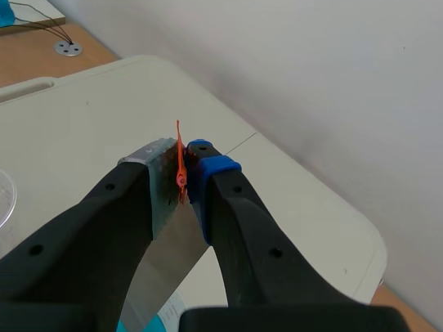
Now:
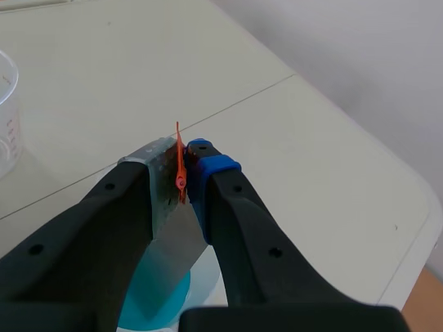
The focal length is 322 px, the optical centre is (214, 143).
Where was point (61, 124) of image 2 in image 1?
[51, 210]
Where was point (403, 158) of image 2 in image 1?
[359, 193]
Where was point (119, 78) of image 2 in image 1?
[99, 158]
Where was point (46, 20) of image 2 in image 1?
[30, 109]
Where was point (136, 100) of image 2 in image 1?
hidden
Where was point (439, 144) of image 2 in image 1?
[387, 181]
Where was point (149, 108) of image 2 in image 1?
hidden
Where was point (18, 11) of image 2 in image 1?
[5, 103]
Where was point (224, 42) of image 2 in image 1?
[191, 108]
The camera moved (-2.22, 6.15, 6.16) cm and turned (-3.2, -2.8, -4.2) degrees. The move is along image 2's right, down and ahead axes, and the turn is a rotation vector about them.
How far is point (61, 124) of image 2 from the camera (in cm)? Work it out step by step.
In image 1: (51, 210)
Lens distortion: small
Corrected for the turn = (51, 210) rotated by (3.2, 2.8, 4.2) degrees = (68, 179)
Parallax in y = 179 - 124 = 55 px
Pixels from centre = 179 - 143 = 36 px
Depth = (focal length * move down - pixels from centre * move ahead) / parallax = (322 * 6.15 - 36 * 6.16) / 55 = (1980.3 - 221.76) / 55 = 1758.54 / 55 = 32.0 cm
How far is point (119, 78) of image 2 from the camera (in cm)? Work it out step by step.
In image 1: (99, 158)
Lens distortion: small
Corrected for the turn = (99, 158) rotated by (3.2, 2.8, 4.2) degrees = (116, 132)
Parallax in y = 132 - 78 = 54 px
Pixels from centre = 132 - 143 = -11 px
Depth = (focal length * move down - pixels from centre * move ahead) / parallax = (322 * 6.15 - (-11) * 6.16) / 54 = (1980.3 - (-67.76)) / 54 = 2048.06 / 54 = 37.9 cm
